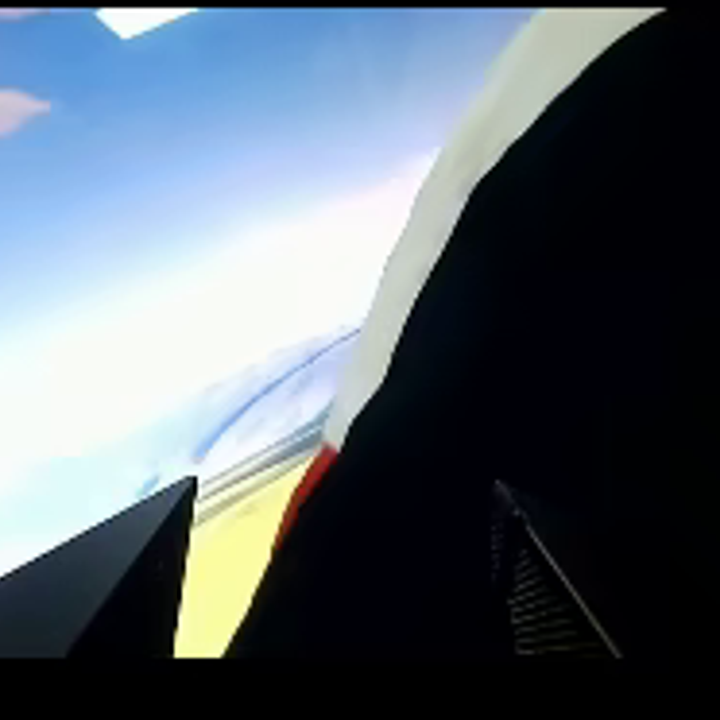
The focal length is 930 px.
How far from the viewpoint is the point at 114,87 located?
74.7cm

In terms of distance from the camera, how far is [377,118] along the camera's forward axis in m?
0.800

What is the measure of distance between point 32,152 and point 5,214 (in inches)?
2.39

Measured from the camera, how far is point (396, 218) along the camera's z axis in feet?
2.464

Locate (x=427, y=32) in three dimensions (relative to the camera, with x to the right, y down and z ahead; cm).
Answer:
(6.3, -30.3, 86.1)

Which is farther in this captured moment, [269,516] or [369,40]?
[369,40]

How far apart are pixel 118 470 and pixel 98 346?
95mm

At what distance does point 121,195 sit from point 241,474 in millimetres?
245

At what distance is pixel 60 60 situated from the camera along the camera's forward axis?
75.6 cm

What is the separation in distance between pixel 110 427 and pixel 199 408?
6.1 cm

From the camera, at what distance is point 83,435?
61.4 cm

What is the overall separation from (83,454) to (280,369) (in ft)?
0.488

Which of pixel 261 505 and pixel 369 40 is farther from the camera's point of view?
pixel 369 40

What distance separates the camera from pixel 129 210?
705mm

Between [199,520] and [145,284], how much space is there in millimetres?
186

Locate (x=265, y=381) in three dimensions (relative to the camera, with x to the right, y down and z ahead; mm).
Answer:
(-67, 15, 659)

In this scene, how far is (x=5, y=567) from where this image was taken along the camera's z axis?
56.3 cm

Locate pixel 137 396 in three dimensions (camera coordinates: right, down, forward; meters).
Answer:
(-0.153, 0.025, 0.635)

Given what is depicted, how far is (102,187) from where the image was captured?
2.327ft

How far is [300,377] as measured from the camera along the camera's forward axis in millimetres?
665
